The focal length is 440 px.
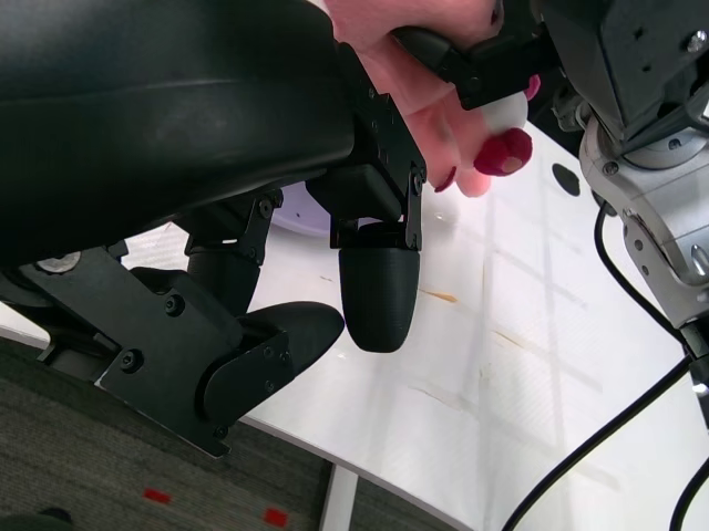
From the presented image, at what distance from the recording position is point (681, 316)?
236mm

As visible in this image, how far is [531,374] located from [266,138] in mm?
389

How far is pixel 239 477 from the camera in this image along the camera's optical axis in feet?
2.79

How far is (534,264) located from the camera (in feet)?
1.59

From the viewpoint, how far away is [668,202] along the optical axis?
22.3cm

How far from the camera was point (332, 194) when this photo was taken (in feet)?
0.35

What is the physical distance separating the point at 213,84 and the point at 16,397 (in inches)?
36.31

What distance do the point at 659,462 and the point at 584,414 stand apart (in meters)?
0.11

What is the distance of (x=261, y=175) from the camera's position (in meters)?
0.07

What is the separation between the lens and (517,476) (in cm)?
33.6

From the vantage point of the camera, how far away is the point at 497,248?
1.512 feet

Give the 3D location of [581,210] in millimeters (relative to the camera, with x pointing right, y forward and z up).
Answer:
(308, 610, 77)

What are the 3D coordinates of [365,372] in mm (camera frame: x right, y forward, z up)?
(3, 307, -75)

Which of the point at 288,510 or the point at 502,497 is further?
the point at 288,510

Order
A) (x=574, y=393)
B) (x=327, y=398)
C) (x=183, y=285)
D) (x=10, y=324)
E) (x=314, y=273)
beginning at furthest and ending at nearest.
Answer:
(x=574, y=393) → (x=314, y=273) → (x=327, y=398) → (x=10, y=324) → (x=183, y=285)

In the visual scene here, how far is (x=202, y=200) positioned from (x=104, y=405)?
2.953 feet

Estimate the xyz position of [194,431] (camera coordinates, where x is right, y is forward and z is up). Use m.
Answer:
(-0.031, 0.080, -0.031)

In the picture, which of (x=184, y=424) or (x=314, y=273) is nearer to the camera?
(x=184, y=424)

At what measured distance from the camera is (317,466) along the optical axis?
36.93 inches

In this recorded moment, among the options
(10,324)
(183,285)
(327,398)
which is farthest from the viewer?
(327,398)

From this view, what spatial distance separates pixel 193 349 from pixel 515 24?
0.20m

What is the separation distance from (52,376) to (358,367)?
0.74 meters

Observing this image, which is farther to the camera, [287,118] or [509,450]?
[509,450]
